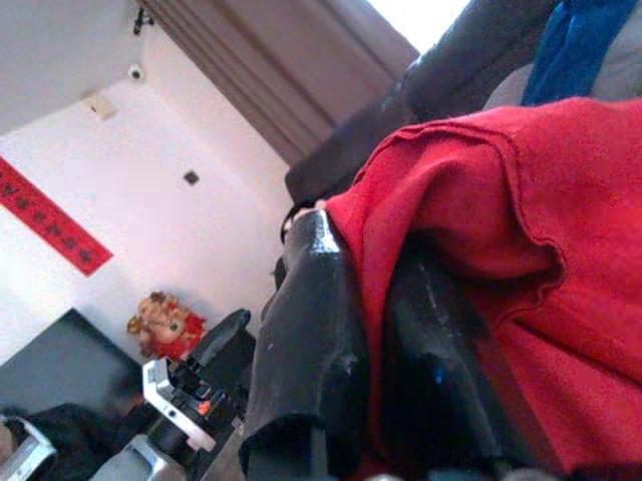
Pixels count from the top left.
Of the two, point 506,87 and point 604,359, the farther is point 506,87.
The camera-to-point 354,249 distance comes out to 2.7 in.
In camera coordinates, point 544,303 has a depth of 3.1 in.
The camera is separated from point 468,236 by 2.7 in.
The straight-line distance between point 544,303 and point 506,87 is 36.5 in.
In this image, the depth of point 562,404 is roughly 3.0 in.
